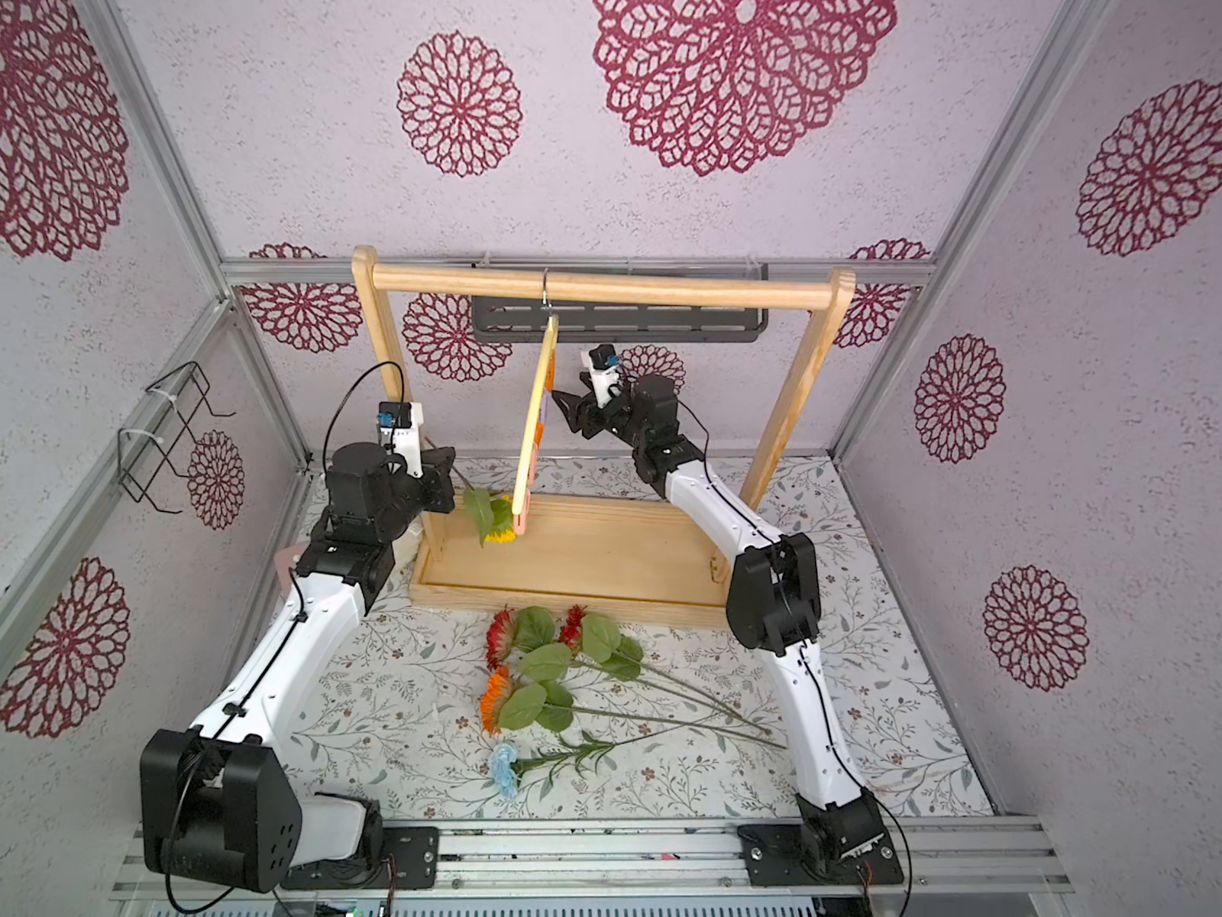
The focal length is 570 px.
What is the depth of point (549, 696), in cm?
86.3
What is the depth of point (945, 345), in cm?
96.2
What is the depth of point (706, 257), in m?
0.949
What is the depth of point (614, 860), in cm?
76.6
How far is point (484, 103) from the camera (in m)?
0.781
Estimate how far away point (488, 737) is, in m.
0.859
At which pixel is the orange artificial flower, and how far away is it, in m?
(506, 704), 0.819 m
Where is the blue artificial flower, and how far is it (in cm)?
(505, 766), 78.7 cm
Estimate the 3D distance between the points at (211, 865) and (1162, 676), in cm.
95.8
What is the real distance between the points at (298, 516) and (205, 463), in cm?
24.8
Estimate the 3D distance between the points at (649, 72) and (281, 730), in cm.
88.3
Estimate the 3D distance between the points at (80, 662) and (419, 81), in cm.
85.8
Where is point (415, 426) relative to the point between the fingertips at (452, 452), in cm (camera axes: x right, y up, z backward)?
-2.8, 2.1, 10.6
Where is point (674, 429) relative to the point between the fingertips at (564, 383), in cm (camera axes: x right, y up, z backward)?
15.4, -9.8, 13.6
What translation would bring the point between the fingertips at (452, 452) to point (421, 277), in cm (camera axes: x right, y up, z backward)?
-0.8, 17.9, 16.2
